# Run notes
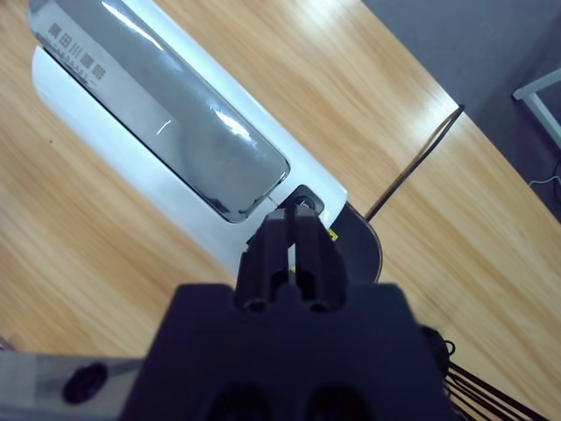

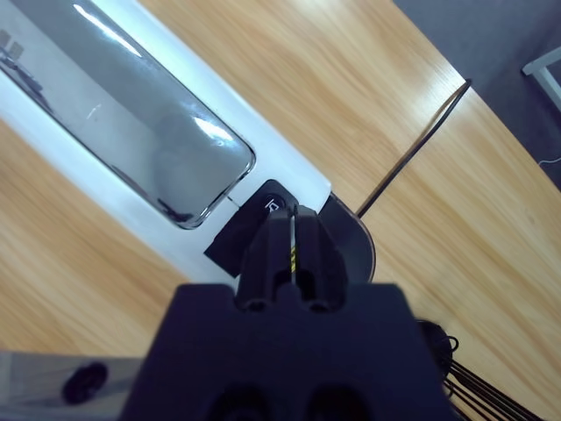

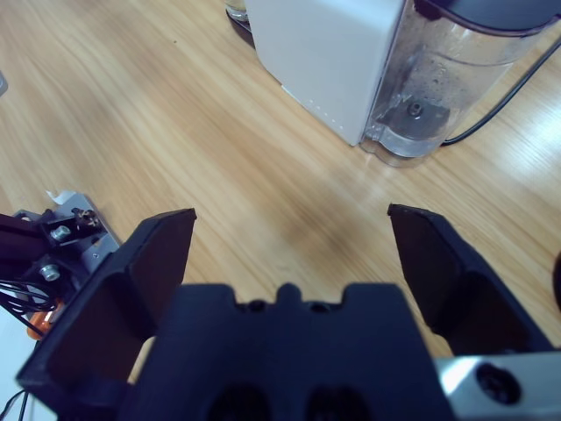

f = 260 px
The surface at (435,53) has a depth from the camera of 16 centimetres.
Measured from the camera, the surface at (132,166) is 32 centimetres away.
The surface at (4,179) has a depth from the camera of 34 centimetres.
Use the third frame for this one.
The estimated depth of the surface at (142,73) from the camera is 36 centimetres.
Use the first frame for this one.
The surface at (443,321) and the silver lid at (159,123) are 46 centimetres apart.
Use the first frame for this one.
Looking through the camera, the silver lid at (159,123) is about 14 centimetres away.
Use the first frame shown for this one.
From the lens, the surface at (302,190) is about 15 centimetres away.
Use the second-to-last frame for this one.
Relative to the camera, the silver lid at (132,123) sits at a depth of 11 centimetres.
